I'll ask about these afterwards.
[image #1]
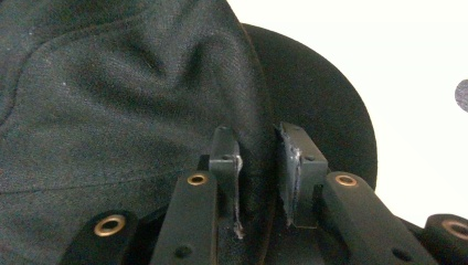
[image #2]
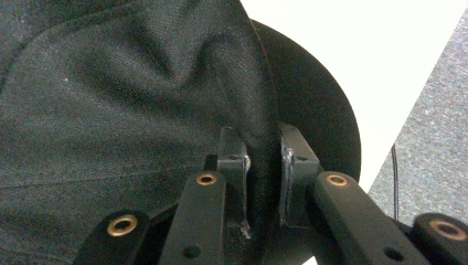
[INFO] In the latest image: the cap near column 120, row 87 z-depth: 0.137 m.
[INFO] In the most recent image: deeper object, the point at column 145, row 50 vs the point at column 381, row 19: The point at column 381, row 19.
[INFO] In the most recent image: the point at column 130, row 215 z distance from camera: 0.063 m.
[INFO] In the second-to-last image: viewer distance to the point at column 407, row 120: 0.303 m.
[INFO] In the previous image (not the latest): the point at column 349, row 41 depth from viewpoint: 0.326 m.
